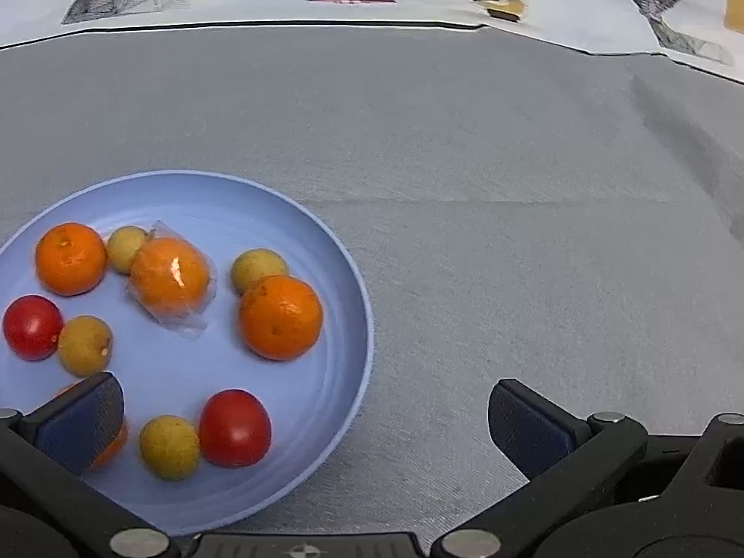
(1) To make the orange at (280, 315)'s bounding box enclose the yellow fruit at (167, 438) as well, do you extend it on the left or right side?
Solution: left
(2) If a waterline drawn on the image rose steadily from its bottom edge, which of the yellow fruit at (167, 438) or the orange at (280, 315) would it reach last?
Solution: the orange
(3) Counting pixel columns from the left edge, does the orange at (280, 315) sit in a higher-numbered column than the yellow fruit at (167, 438)?
Solution: yes
(4) Scanning the photo from top to bottom, which of the orange at (280, 315) or the yellow fruit at (167, 438) would you reach first?
Solution: the orange
